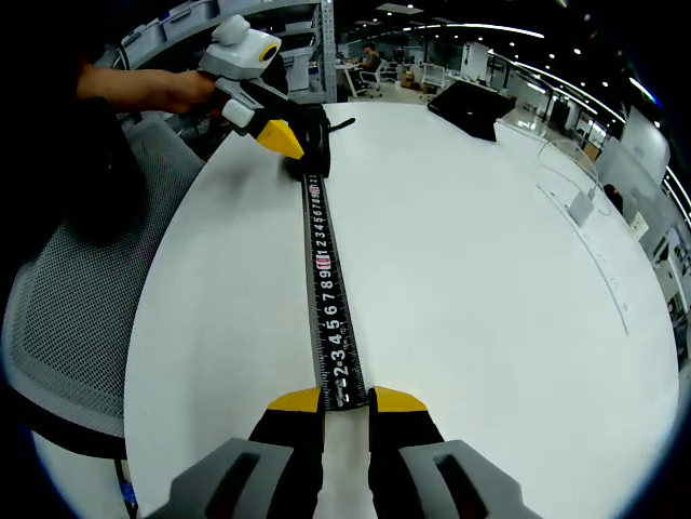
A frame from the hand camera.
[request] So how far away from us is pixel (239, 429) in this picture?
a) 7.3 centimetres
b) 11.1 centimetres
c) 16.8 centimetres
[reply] b)
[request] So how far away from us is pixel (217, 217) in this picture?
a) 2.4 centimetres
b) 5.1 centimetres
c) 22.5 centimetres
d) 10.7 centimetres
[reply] c)
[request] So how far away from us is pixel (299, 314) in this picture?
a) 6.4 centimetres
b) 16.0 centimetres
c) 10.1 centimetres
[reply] b)
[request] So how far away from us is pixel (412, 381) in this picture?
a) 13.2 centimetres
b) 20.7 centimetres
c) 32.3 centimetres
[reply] a)
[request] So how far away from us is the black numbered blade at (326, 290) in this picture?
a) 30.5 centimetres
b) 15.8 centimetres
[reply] b)
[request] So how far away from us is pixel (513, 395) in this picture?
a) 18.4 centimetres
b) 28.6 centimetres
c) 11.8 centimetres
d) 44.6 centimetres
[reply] c)
